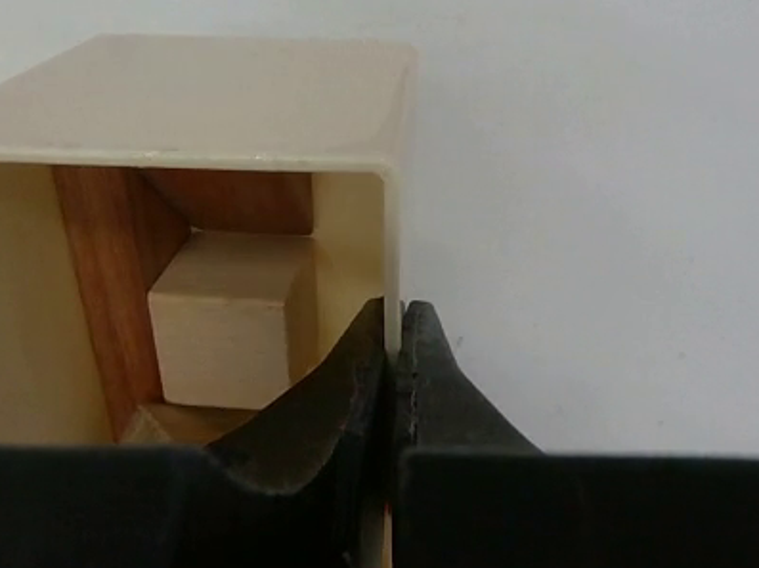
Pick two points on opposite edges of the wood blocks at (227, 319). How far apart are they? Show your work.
True size ≈ 4.0 cm
Opposite edges: (152, 326), (315, 312)
Size in the image = sqrt((315 - 152)^2 + (326 - 312)^2) = 164 px
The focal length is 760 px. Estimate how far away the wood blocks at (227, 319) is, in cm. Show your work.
Distance from the camera = focal length * true size / size in the image = 760 * 4.0 / 164 = 18.5 cm
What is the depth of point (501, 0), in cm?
37.7
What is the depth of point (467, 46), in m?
0.367
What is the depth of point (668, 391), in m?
0.426
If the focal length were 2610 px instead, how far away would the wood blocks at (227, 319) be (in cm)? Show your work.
Distance from the camera = focal length * true size / size in the image = 2610 * 4.0 / 164 = 63.7 cm
